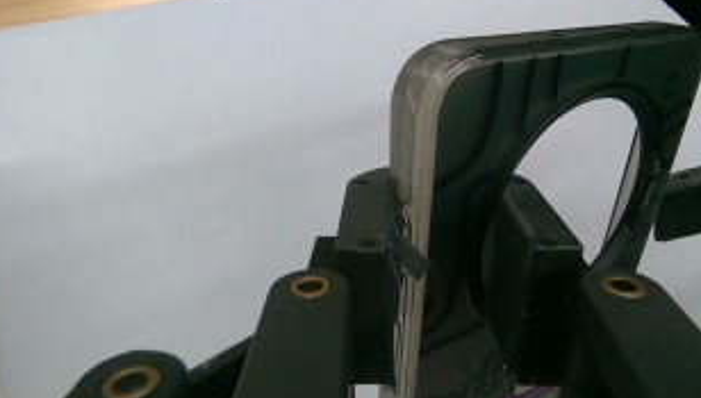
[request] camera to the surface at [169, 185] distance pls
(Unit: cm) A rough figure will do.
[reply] 26 centimeters
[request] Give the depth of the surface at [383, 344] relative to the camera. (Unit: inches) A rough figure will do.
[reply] 3 inches
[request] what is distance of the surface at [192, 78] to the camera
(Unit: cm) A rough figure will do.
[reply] 30 centimeters
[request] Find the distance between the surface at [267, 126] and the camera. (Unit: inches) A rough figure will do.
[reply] 12 inches
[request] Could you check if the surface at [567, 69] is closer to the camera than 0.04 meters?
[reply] no
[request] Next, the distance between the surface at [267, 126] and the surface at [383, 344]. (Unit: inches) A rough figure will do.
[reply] 9 inches
